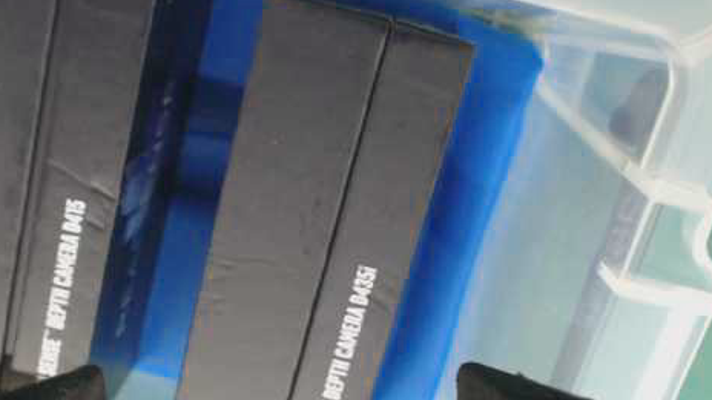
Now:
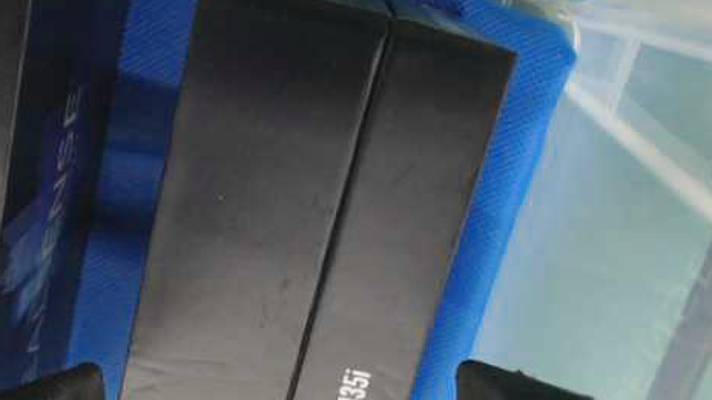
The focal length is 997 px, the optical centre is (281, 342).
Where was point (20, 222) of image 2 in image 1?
[133, 166]
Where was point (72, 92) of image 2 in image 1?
[169, 81]
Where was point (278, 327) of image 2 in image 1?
[312, 234]
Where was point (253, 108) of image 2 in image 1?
[299, 80]
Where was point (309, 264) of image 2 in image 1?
[334, 189]
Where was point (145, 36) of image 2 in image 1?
[219, 47]
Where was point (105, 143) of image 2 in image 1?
[185, 128]
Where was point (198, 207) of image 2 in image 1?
[260, 149]
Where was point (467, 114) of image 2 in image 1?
[442, 85]
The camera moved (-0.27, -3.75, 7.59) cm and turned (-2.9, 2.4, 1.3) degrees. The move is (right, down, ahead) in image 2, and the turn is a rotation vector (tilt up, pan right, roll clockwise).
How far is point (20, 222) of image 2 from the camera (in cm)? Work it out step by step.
In image 1: (133, 166)
Lens distortion: small
With the camera's turn undone = (133, 166) rotated by (2.9, -2.4, -1.3) degrees = (84, 116)
Parallax in y = 116 - 222 = -106 px
Pixels from centre = 116 - 342 = -226 px
Depth = (focal length × move down - pixels from centre × move ahead) / parallax = (997 × (-3.75) - (-226) × 7.59) / (-106) = (-3738.75 - (-1715.34)) / (-106) = -2023.41 / (-106) = 19.1 cm
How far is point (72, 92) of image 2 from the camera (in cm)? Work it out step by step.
In image 1: (169, 81)
Lens distortion: small
With the camera's turn undone = (169, 81) rotated by (2.9, -2.4, -1.3) degrees = (118, 28)
Parallax in y = 28 - 92 = -64 px
Pixels from centre = 28 - 342 = -314 px
Depth = (focal length × move down - pixels from centre × move ahead) / parallax = (997 × (-3.75) - (-314) × 7.59) / (-64) = (-3738.75 - (-2383.26)) / (-64) = -1355.49 / (-64) = 21.2 cm
